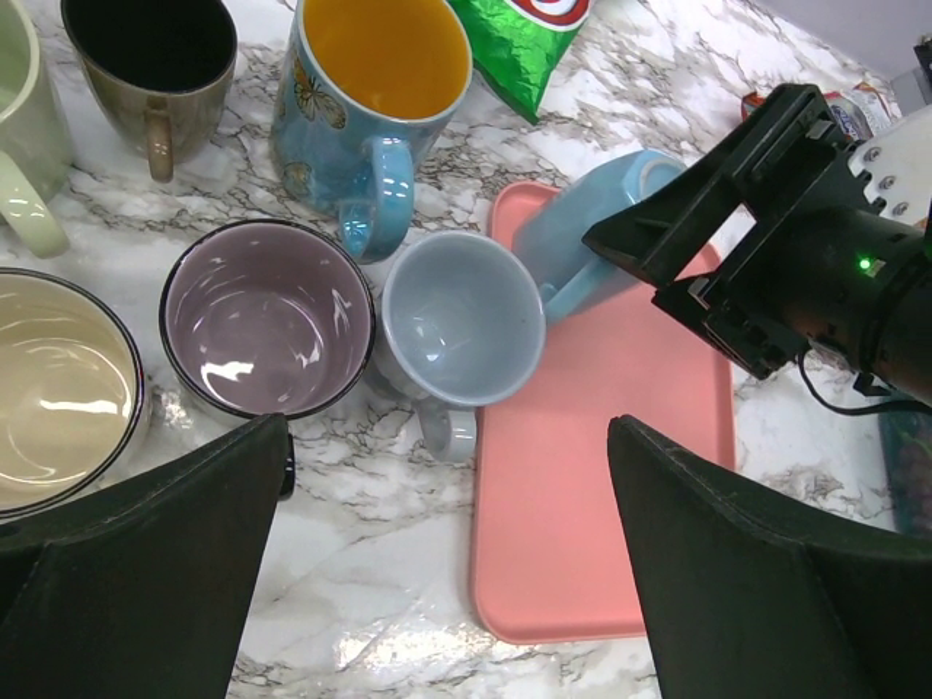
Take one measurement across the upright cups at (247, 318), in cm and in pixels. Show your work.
Actual size ≈ 8.7 cm
Endpoints: (159, 318), (374, 318)
Size in the image = 374 − 159 = 215 px
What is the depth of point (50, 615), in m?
0.067
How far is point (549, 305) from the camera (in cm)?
34.5
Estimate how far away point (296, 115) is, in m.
0.278
